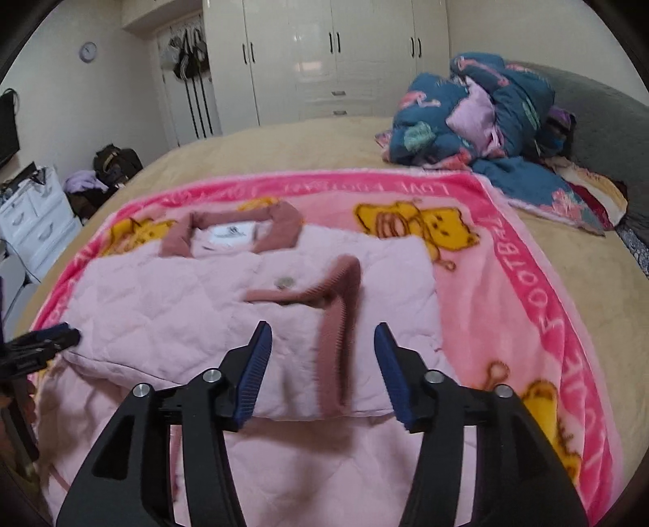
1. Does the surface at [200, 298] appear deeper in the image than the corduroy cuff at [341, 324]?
yes
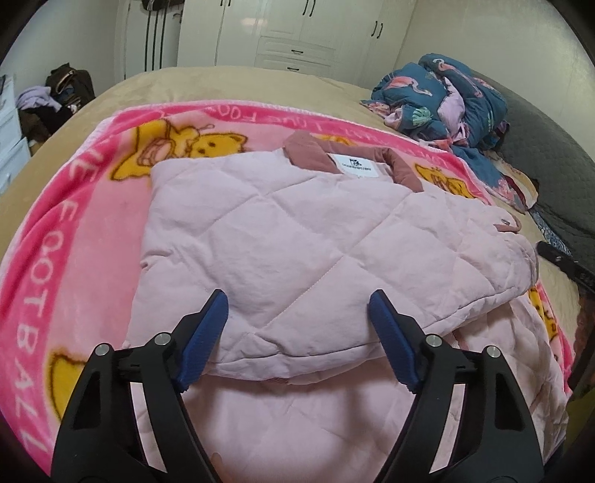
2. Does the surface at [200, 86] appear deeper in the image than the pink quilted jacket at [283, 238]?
yes
